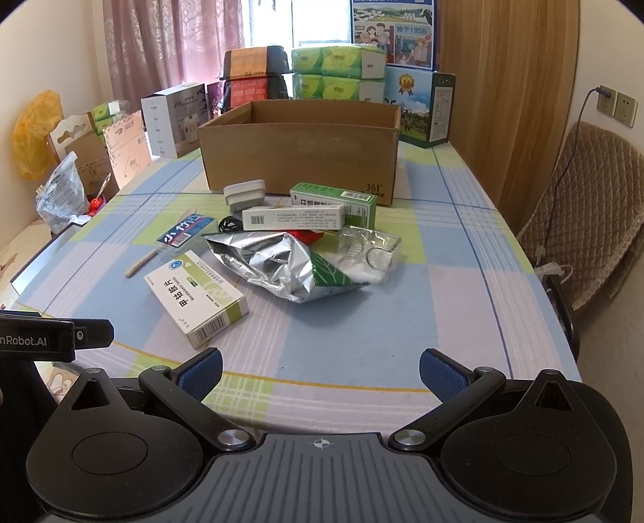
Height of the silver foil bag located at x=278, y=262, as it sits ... 1.8 inches
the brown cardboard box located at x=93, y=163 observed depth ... 39.1 inches
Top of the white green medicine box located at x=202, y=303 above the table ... 1.0 inches
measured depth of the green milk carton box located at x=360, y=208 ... 14.6 inches
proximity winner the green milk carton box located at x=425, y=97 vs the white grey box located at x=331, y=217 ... the white grey box
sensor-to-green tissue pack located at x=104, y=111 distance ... 42.6 inches
